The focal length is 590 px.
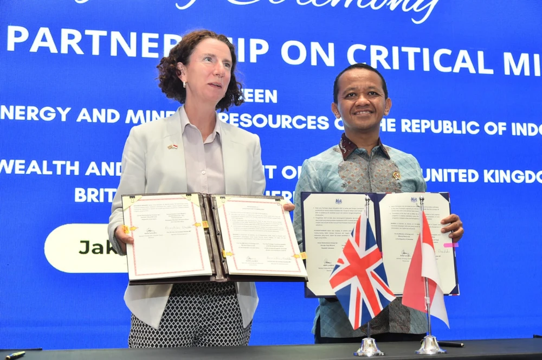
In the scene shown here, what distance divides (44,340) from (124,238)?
5.65 ft

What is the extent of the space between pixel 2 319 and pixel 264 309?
60.2 inches

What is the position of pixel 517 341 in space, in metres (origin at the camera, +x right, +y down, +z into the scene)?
(0.89, 0.58, 2.14)

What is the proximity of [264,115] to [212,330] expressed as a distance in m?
2.02

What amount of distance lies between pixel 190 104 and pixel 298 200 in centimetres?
63

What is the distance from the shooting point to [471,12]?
4359mm

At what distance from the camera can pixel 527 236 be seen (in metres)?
4.15

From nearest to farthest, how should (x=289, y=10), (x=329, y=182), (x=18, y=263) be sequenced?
(x=329, y=182) → (x=18, y=263) → (x=289, y=10)

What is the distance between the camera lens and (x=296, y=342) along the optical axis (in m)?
3.72

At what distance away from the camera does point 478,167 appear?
417cm

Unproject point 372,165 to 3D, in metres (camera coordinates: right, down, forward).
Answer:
(0.46, -0.06, 2.66)

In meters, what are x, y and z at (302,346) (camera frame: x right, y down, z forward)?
(0.10, 0.55, 1.99)

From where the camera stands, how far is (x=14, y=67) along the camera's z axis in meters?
3.61

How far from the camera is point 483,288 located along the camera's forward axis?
4.01 meters

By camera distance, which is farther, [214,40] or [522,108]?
[522,108]

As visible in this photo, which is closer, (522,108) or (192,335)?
(192,335)

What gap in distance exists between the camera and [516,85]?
4344mm

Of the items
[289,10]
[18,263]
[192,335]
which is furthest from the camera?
[289,10]

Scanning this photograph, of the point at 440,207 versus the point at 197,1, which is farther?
the point at 197,1

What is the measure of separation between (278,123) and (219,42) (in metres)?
1.48

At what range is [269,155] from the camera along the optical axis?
390cm

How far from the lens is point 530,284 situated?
4.07 m

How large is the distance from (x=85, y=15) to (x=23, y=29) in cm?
38
